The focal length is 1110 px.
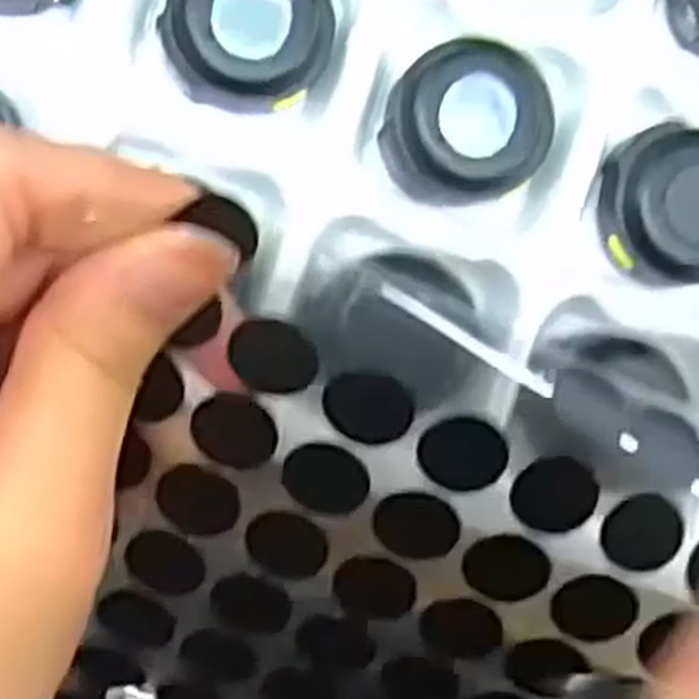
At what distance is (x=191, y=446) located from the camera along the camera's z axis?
17.2 cm

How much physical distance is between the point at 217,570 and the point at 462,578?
0.040m

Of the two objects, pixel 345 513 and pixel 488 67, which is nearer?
pixel 345 513

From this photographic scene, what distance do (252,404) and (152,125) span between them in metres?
0.060

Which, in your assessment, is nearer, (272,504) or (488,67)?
(272,504)

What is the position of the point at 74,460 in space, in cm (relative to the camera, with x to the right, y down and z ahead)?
(-3.6, 1.5, 14.4)

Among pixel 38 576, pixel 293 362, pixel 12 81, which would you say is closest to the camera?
pixel 38 576

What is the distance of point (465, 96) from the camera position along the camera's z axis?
19.7cm

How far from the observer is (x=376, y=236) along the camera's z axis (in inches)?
8.01

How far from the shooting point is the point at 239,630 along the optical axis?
18.8 cm

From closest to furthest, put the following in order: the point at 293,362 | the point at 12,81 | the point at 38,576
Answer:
1. the point at 38,576
2. the point at 293,362
3. the point at 12,81

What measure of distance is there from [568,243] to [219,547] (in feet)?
0.273

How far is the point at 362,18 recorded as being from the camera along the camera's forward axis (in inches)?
7.77

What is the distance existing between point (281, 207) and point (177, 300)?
0.158ft

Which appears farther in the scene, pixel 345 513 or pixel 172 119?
pixel 172 119

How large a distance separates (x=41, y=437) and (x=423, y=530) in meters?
0.062

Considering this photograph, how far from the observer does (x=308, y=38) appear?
0.638 feet

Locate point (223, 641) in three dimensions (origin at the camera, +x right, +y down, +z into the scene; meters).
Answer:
(-0.022, 0.051, 0.191)

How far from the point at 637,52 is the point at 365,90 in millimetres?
54

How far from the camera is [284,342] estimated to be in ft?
0.530

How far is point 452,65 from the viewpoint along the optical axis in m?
0.199

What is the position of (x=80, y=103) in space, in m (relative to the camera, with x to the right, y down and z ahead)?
(-0.048, -0.043, 0.195)

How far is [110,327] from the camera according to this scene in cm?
14.8
